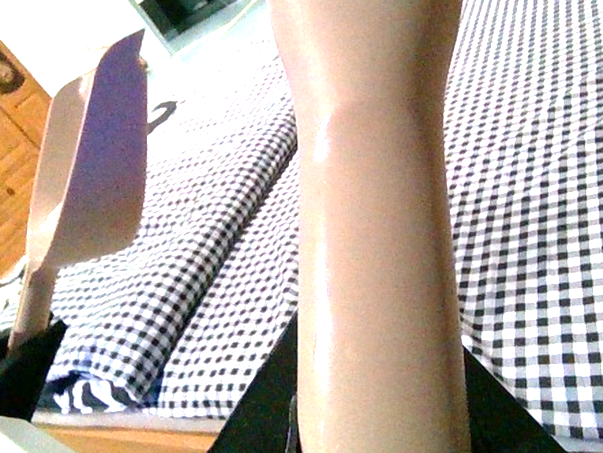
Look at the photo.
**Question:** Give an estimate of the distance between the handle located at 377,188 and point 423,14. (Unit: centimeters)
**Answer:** Around 2.9 cm

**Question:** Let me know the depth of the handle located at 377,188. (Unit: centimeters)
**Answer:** Around 7.3 cm

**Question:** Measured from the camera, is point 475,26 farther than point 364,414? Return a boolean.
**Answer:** True

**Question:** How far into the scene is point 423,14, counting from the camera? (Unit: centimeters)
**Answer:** Around 7.9 cm

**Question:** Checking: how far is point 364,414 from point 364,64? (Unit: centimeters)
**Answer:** Around 4.8 cm

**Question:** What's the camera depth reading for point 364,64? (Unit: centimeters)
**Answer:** Around 7.8 cm

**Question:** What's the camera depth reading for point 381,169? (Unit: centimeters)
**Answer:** Around 7.3 cm

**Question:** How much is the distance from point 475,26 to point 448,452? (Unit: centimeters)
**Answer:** Around 118.0 cm

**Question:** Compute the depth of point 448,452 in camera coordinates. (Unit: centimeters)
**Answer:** Around 6.6 cm

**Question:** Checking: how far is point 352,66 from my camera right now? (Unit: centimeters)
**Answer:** Around 7.8 cm

